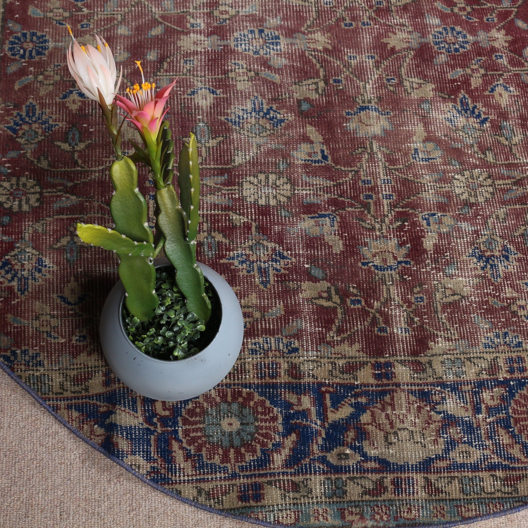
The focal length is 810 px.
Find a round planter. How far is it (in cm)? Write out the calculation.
Position in the image: (178, 370)
Edge pixels: (107, 358), (241, 338)
Span in pixels = √((241 − 107)² + (358 − 338)²) = 135 px
Real span ≈ 18.8 cm
Depth = focal length × real span ÷ span in pixels = 810 × 18.8 ÷ 135 = 112.8 cm
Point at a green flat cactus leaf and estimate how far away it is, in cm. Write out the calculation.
Position in the image: (182, 252)
Edge pixels: (161, 189), (204, 320)
Span in pixels = √((204 − 161)² + (320 − 189)²) = 138 px
Real span ≈ 17.0 cm
Depth = focal length × real span ÷ span in pixels = 810 × 17.0 ÷ 138 = 99.8 cm
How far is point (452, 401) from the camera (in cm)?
127.0
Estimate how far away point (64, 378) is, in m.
1.253
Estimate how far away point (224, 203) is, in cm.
135.2
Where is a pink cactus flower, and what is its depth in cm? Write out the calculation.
Position in the image: (145, 106)
Edge pixels: (139, 61), (149, 142)
Span in pixels = √((149 − 139)² + (142 − 61)²) = 82 px
Real span ≈ 8.9 cm
Depth = focal length × real span ÷ span in pixels = 810 × 8.9 ÷ 82 = 87.9 cm
